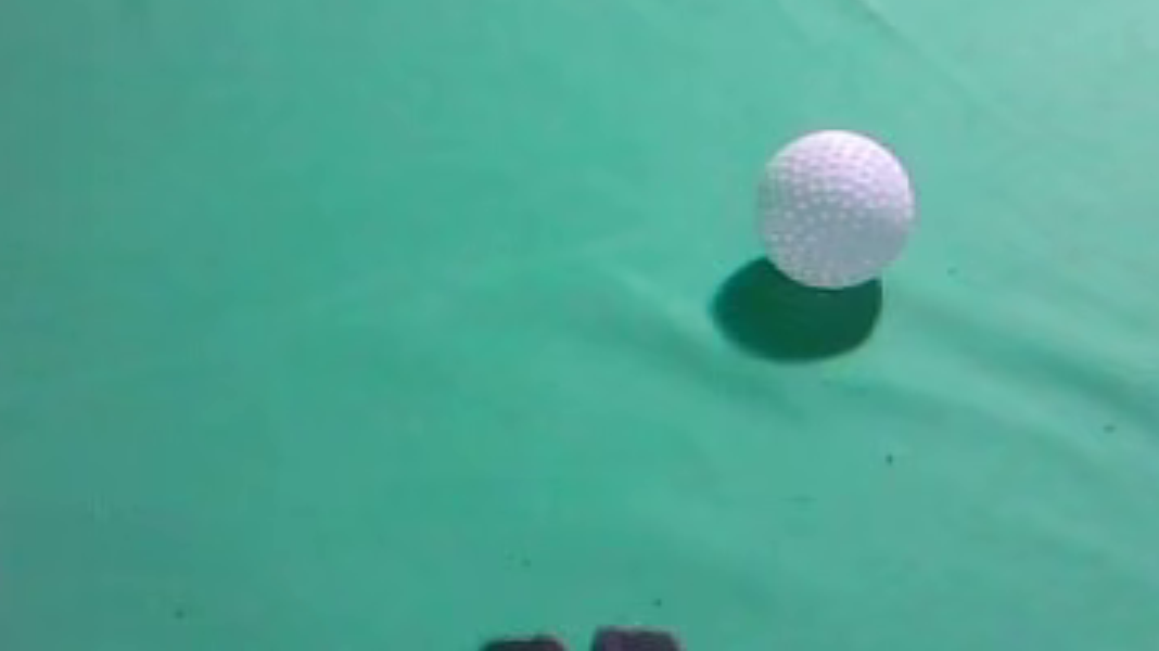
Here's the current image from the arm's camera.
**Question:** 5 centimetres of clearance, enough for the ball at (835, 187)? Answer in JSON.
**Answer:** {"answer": true}

